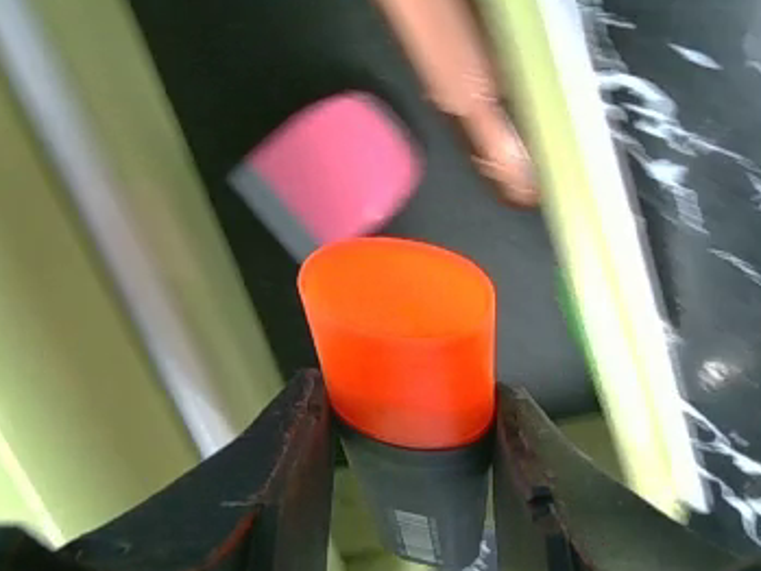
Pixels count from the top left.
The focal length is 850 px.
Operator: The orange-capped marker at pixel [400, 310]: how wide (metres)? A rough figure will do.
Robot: Close to 0.02m.
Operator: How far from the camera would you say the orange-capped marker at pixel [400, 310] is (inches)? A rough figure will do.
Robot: I'd estimate 4in.
